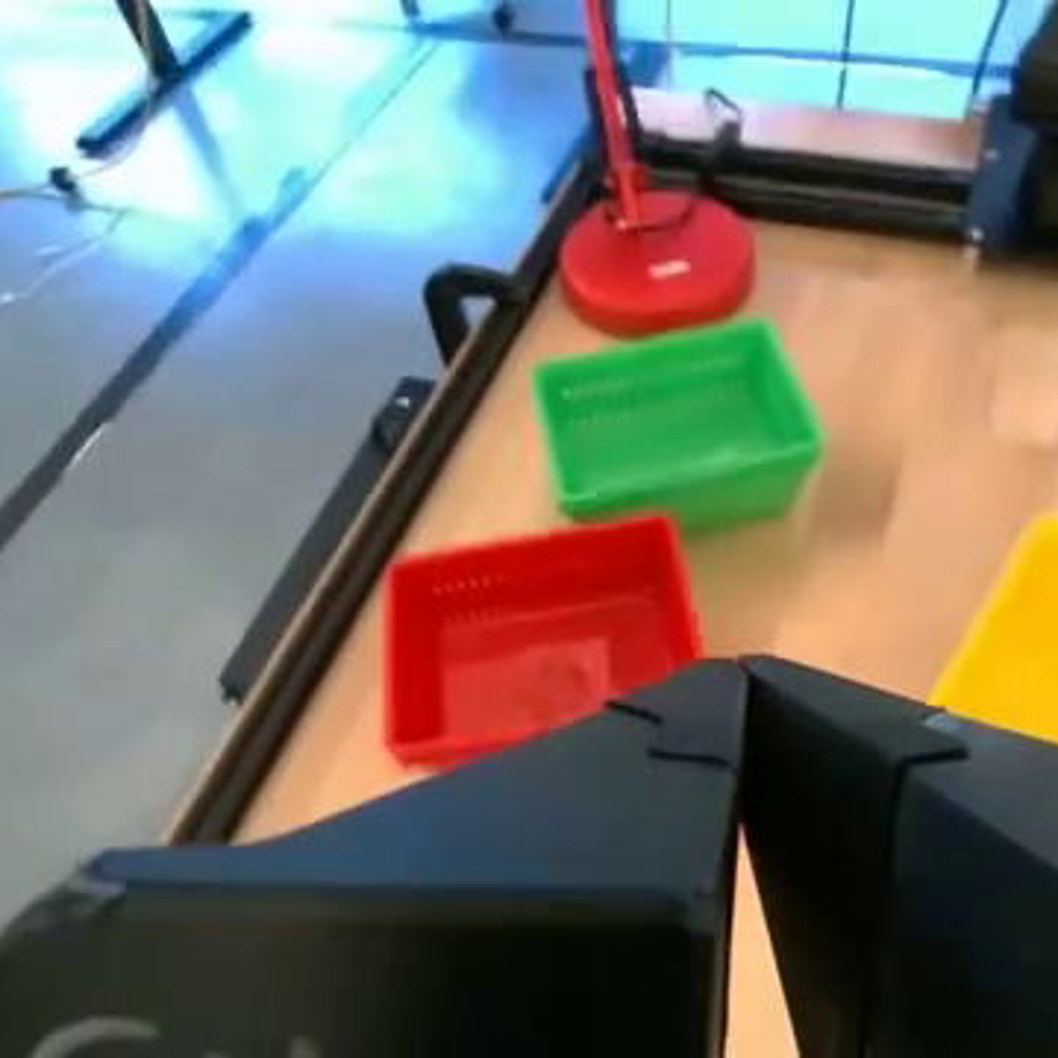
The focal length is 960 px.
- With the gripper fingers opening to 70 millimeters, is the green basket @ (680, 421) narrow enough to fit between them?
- no
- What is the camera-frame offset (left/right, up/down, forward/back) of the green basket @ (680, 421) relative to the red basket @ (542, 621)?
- right 82 millimeters, up 126 millimeters, forward 80 millimeters
